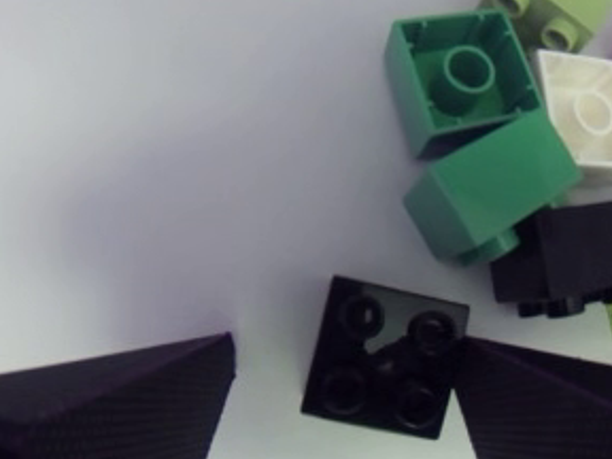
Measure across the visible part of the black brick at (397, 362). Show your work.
Real size ≈ 3.1 cm
Edges: (314, 343), (453, 375)
Apparent size = √((453 − 314)² + (375 − 343)²) = 143 px
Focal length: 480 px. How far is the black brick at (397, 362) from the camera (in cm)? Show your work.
Depth = focal length × real size ÷ apparent size = 480 × 3.1 ÷ 143 = 10.4 cm
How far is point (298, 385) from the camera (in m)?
0.116
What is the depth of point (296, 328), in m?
0.119
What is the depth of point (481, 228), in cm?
9.5
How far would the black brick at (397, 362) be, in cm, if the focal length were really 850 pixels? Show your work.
Depth = focal length × real size ÷ apparent size = 850 × 3.1 ÷ 143 = 18.4 cm
